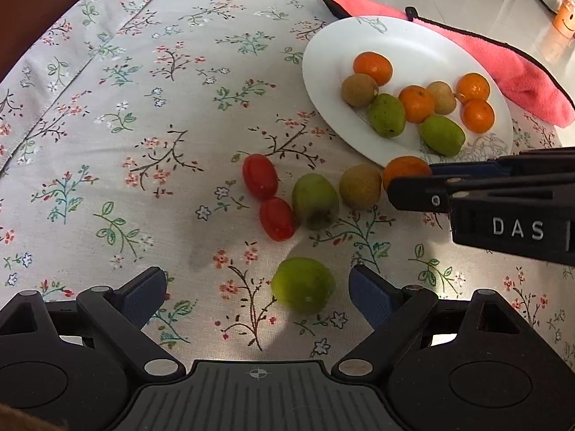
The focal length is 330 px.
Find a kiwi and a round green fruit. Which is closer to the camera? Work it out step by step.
Kiwi: pixel (360, 185), depth ~ 19.4 cm
Round green fruit: pixel (302, 285), depth ~ 16.2 cm
Depths: 16.2 < 19.4
Closer: round green fruit
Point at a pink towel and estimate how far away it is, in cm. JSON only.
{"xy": [521, 80], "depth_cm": 27.2}
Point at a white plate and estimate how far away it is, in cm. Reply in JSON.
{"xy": [410, 35], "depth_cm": 29.3}
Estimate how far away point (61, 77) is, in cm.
26.3
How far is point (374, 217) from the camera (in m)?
0.21
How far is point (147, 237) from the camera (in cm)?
19.4
